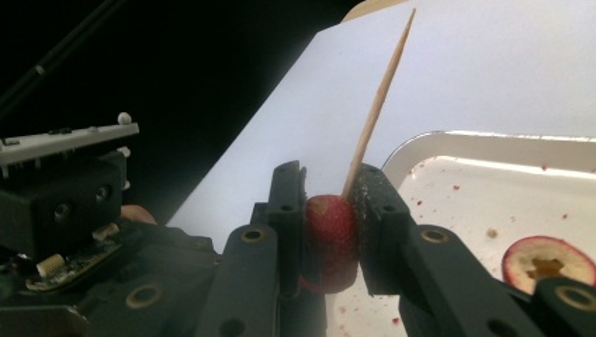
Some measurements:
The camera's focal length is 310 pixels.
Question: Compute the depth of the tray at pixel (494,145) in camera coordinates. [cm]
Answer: Roughly 17.4 cm

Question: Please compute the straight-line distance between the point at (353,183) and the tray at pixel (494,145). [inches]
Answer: Roughly 4.8 in

